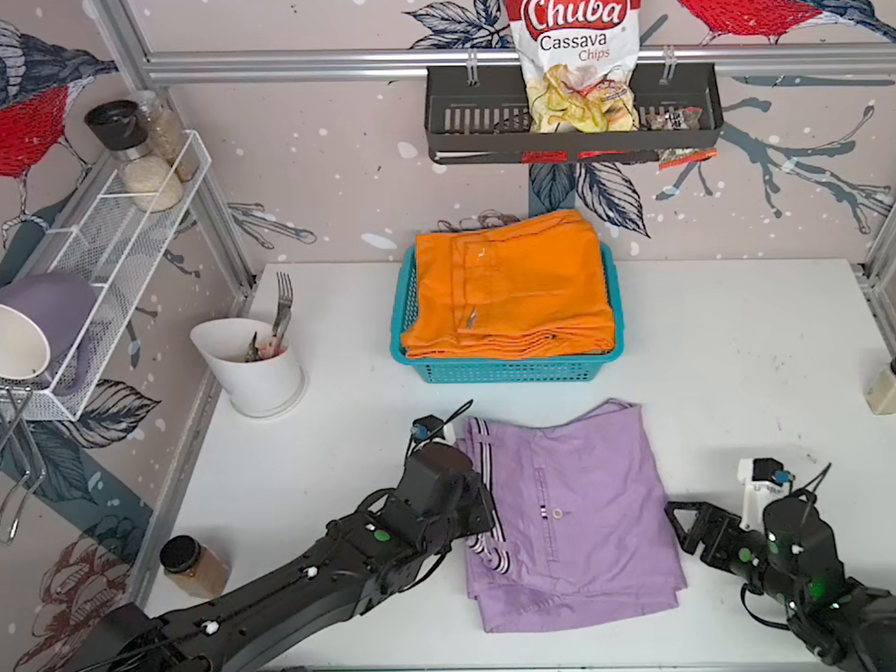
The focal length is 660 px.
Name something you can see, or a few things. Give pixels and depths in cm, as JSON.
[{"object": "Chuba cassava chips bag", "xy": [573, 9], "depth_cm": 81.4}, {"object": "black lid jar on shelf", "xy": [124, 125], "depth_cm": 79.2}, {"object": "glass jar on shelf", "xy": [164, 127], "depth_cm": 86.5}, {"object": "silver metal fork", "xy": [282, 316], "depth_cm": 103.2}, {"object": "white utensil holder cup", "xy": [257, 366], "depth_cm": 96.0}, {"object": "purple white cup", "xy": [26, 330], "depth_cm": 61.7}]
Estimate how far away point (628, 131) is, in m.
0.90
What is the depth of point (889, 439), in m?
1.01
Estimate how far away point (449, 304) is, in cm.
106.2
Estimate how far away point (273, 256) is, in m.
1.26
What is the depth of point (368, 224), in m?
1.21
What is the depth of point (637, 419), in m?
1.00
